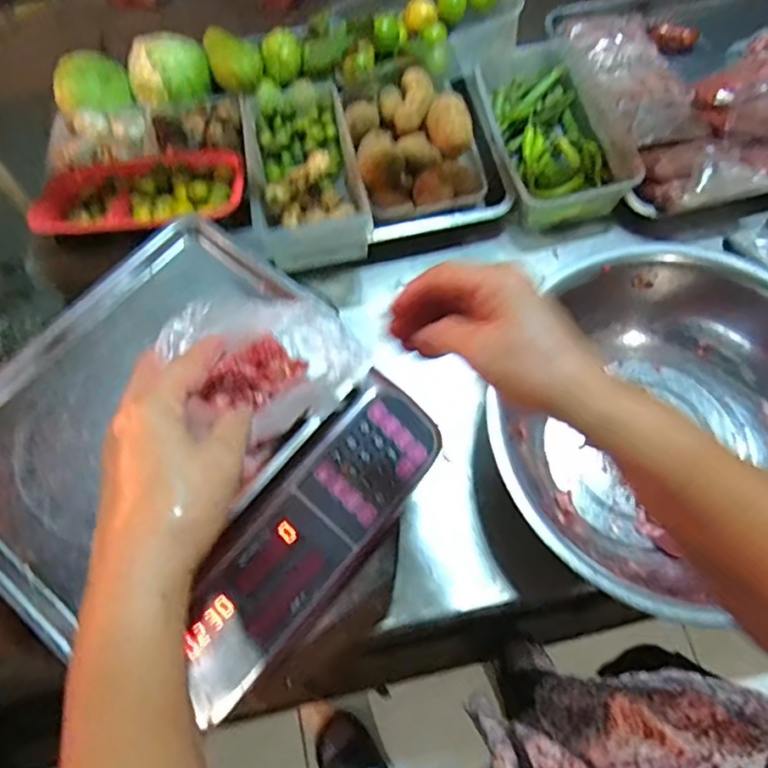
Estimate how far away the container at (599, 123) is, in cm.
80.7
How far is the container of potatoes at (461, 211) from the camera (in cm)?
78.9
